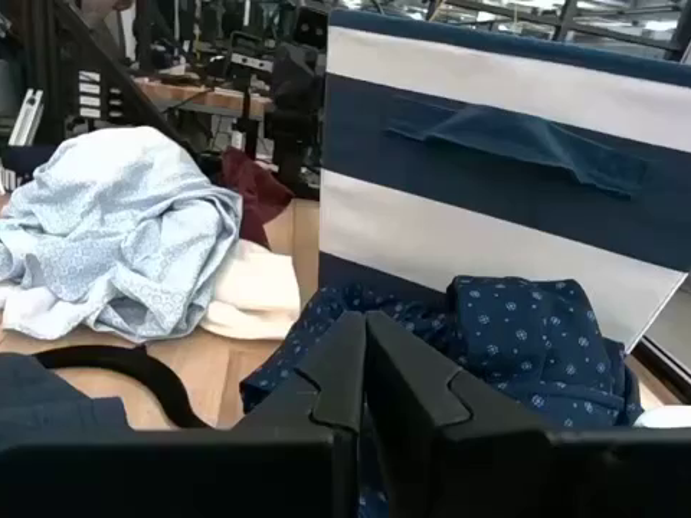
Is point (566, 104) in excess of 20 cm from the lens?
Yes
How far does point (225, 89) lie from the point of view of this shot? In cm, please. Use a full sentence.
From the lens, point (225, 89) is about 170.2 cm away.
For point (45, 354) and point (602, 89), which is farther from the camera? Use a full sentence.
In this photo, of point (45, 354) and point (602, 89), the more distant one is point (45, 354).
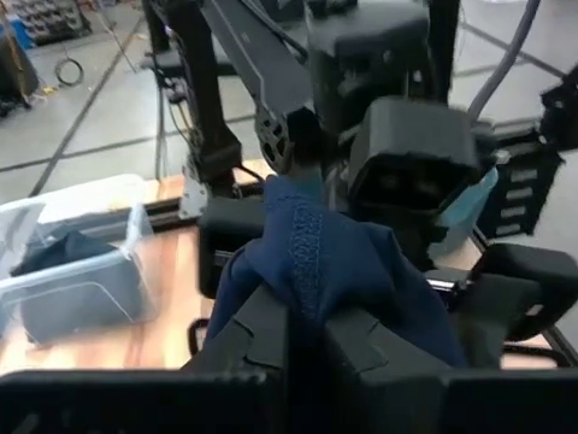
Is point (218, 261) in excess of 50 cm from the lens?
No
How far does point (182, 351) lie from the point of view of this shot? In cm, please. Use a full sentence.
From the lens, point (182, 351) is about 50.0 cm away.
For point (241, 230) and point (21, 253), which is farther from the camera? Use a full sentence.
In this photo, of point (241, 230) and point (21, 253), the more distant one is point (21, 253).
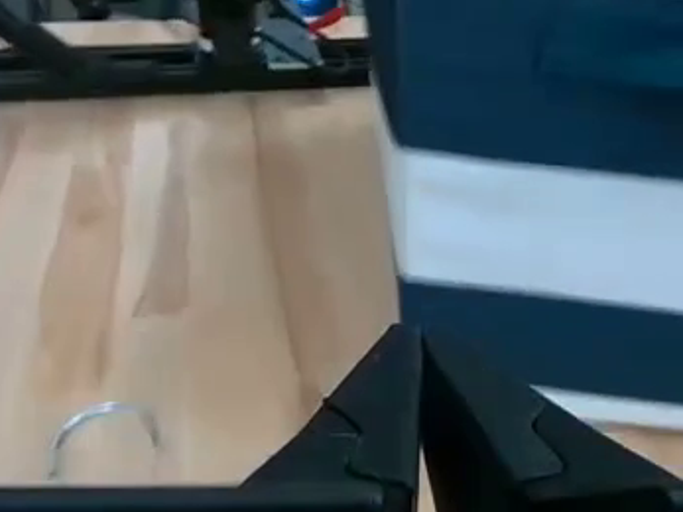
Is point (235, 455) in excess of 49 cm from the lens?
No
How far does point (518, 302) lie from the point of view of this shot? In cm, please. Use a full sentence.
From the lens, point (518, 302) is about 27.1 cm away.
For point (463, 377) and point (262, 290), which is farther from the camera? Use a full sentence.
In this photo, of point (463, 377) and point (262, 290), the more distant one is point (262, 290).
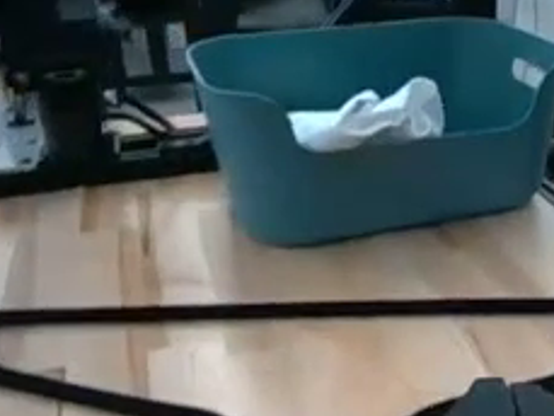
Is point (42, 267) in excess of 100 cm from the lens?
No
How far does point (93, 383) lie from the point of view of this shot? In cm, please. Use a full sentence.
From the lens, point (93, 383) is about 44.7 cm away.
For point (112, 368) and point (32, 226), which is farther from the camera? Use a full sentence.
In this photo, of point (112, 368) and point (32, 226), the more distant one is point (32, 226).
